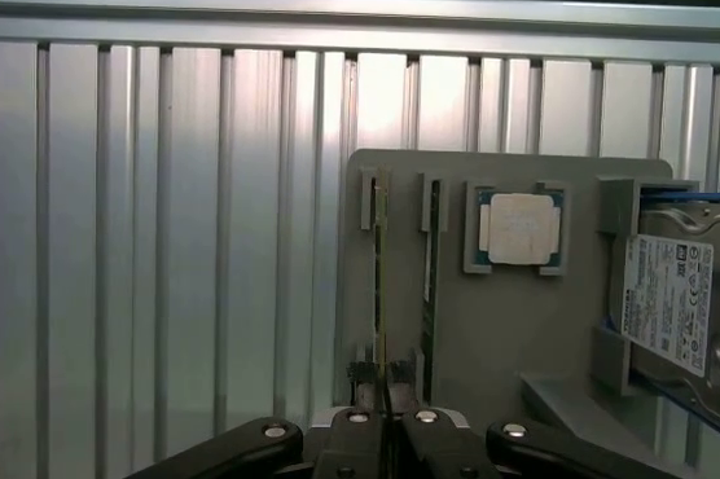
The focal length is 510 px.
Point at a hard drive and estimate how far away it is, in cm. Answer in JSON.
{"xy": [671, 304], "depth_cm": 25.6}
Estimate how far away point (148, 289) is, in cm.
33.5
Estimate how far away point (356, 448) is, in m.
0.09
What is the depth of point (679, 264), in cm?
25.2
